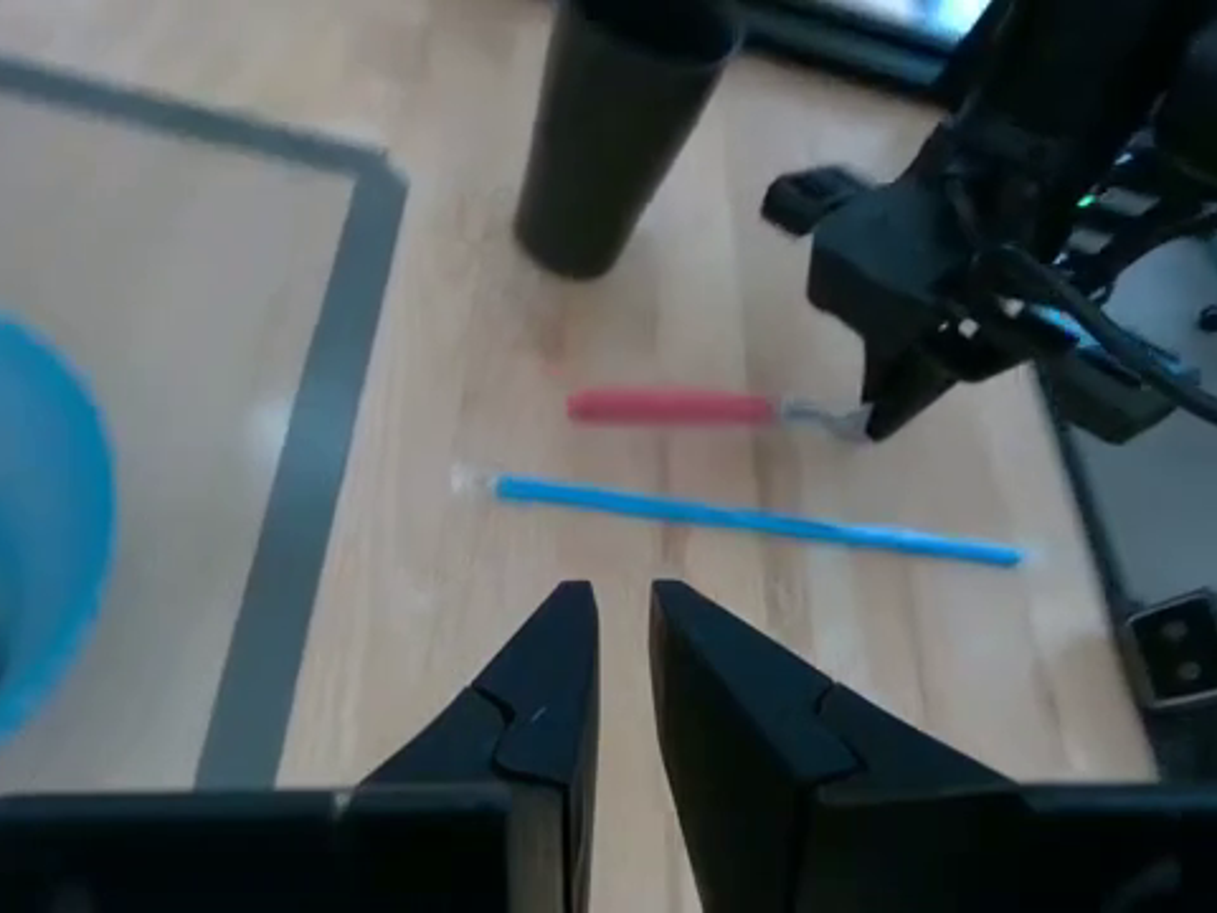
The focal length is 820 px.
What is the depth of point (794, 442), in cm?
40.5
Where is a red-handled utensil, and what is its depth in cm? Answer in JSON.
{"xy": [668, 404], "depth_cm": 39.7}
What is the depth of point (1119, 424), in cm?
28.1
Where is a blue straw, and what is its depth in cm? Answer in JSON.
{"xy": [751, 518], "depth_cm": 37.2}
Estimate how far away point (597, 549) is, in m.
0.349
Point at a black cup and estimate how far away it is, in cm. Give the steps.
Pixel: (607, 128)
Opposite edges: (542, 85), (676, 158)
Size in the image = sqrt((676 - 542)**2 + (158 - 85)**2) = 153 px
True size ~ 6.5 cm
Distance from the camera = focal length * true size / size in the image = 820 * 6.5 / 153 = 34.8 cm
